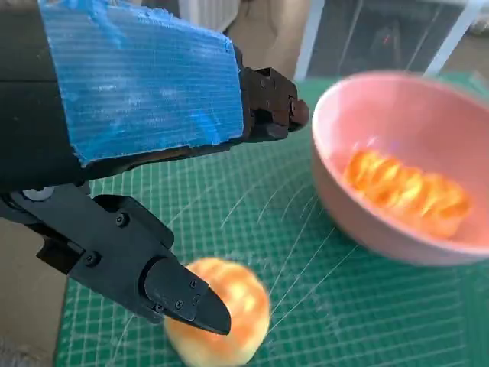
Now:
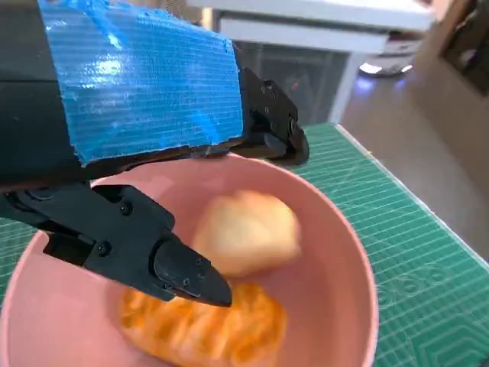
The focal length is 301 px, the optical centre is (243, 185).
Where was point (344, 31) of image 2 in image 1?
out of view
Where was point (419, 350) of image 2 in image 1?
out of view
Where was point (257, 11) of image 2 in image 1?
out of view
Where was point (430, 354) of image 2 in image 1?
out of view
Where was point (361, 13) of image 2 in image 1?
out of view
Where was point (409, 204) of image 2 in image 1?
out of view
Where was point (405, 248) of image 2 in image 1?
out of view
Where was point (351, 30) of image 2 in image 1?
out of view
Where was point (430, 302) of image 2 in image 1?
out of view
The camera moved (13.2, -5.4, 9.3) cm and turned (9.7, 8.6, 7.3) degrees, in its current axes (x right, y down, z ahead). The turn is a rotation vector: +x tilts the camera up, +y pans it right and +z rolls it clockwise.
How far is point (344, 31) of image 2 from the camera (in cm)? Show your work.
Same point in image 1: out of view, so can't triangulate
Depth ≈ 84.2 cm
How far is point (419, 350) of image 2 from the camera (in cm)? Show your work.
Same point in image 1: out of view, so can't triangulate
Depth ≈ 23.8 cm
